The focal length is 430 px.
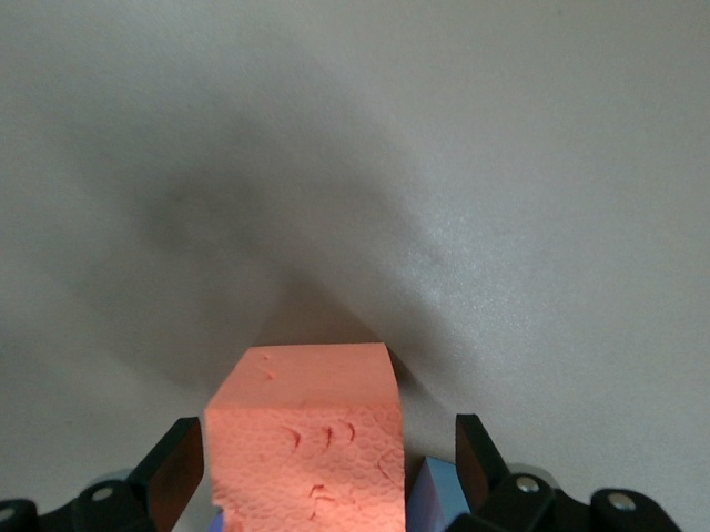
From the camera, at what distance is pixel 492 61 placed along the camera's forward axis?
167mm

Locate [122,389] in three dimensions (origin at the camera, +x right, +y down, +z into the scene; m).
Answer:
(-0.102, 0.053, 0.184)

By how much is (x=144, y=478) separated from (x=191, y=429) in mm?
27

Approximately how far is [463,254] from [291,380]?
86 mm

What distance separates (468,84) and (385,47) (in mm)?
36

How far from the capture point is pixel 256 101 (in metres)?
0.168

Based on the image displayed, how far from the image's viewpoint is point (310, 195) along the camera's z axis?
17.4 centimetres

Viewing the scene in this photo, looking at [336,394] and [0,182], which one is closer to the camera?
[336,394]

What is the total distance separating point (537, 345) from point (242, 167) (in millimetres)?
144

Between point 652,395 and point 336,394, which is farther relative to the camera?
point 652,395

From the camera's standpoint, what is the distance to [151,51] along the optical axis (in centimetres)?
16.5

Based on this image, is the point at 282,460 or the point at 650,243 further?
the point at 650,243

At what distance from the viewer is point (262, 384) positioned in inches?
5.48

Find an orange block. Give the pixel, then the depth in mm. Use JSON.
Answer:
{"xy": [305, 432], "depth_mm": 122}

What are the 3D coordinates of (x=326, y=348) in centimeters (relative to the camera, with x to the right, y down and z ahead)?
(-1.3, 3.3, 17.4)

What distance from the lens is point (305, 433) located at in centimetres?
12.2

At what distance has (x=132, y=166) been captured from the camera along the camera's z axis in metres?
0.171

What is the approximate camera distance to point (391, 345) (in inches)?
7.21
